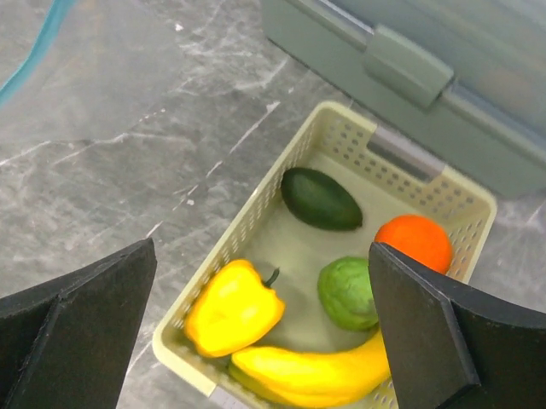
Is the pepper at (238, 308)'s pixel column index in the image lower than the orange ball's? yes
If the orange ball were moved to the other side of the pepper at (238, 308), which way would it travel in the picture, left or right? left
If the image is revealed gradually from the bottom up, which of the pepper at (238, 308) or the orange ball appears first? the pepper
